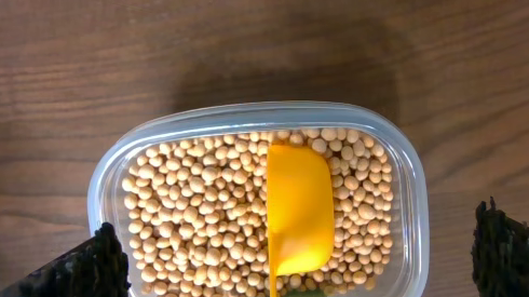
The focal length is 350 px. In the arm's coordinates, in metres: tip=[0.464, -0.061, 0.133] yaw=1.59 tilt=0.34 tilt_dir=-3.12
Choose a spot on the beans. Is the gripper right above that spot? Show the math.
Beans: at (206, 215)
Spot straight below the gripper: (288, 187)
Gap right in the image ≈ -0.042 m
Gap up in the image ≈ -0.019 m
Image right, in the arm's axes = (cos(yaw), sin(yaw)) = (cos(1.59), sin(1.59)) = (-0.019, 1.000)
Image up, in the arm's axes = (-sin(yaw), cos(yaw)) = (-1.000, -0.019)
Move = gap right × image right + gap up × image up = -0.042 × (-0.019, 1.000) + (-0.019) × (-1.000, -0.019) = (0.020, -0.042) m
New position = tip + move = (0.464, -0.061) + (0.020, -0.042) = (0.484, -0.103) m
Distance to move = √(0.020² + (-0.042)²) = 0.047 m
Lined up (within 0.02 m)? 0.047 ≥ 0.02, so no
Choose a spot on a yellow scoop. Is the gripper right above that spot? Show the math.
Yellow scoop: at (299, 204)
Spot straight below the gripper: (288, 187)
Gap right in the image ≈ 0.005 m
Gap up in the image ≈ -0.008 m
Image right, in the arm's axes = (cos(yaw), sin(yaw)) = (cos(1.59), sin(1.59)) = (-0.019, 1.000)
Image up, in the arm's axes = (-sin(yaw), cos(yaw)) = (-1.000, -0.019)
Move = gap right × image right + gap up × image up = 0.005 × (-0.019, 1.000) + (-0.008) × (-1.000, -0.019) = (0.008, 0.005) m
New position = tip + move = (0.464, -0.061) + (0.008, 0.005) = (0.472, -0.056) m
Distance to move = √(0.008² + 0.005²) = 0.009 m
Lined up (within 0.02 m)? 0.009 < 0.02, so yes
